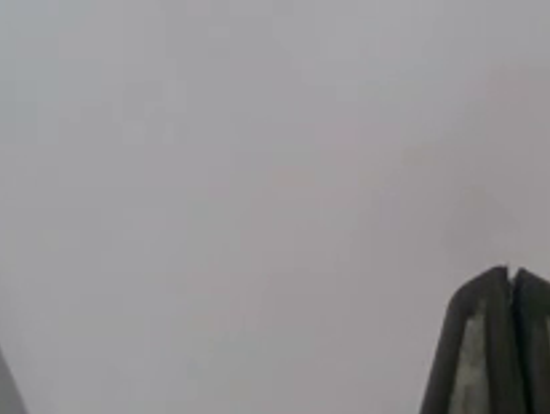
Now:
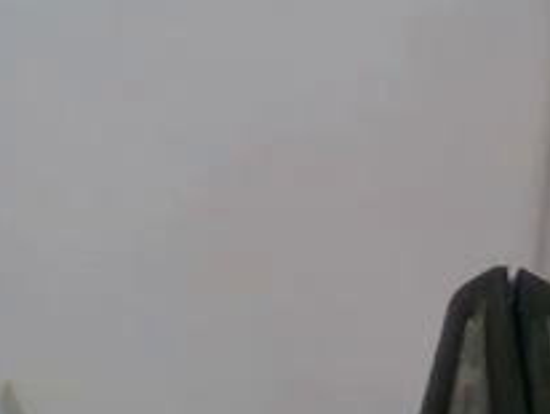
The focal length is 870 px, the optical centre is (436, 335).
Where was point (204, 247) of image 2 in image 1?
[281, 307]
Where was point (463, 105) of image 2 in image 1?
out of view
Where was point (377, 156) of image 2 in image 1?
[477, 210]
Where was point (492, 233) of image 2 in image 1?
out of view
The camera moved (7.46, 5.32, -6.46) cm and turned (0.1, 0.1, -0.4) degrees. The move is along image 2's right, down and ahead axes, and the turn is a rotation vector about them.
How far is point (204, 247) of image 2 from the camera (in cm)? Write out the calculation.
In image 1: (281, 307)
Lens distortion: small
Corrected for the turn = (281, 307) rotated by (-0.1, -0.1, 0.4) degrees = (280, 307)
Shift in x = 280 − 204 = 76 px
Pixels from centre = 280 − 436 = -156 px
Depth = (focal length × move right − pixels from centre × move ahead) / shift = (870 × 7.46 − (-156) × (-6.46)) / 76 = (6490.2 − 1007.76) / 76 = 5482.44 / 76 = 72.1 cm
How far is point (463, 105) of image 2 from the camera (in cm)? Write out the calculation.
In image 1: out of view, so can't triangulate
Depth by eye ≈ 66.1 cm
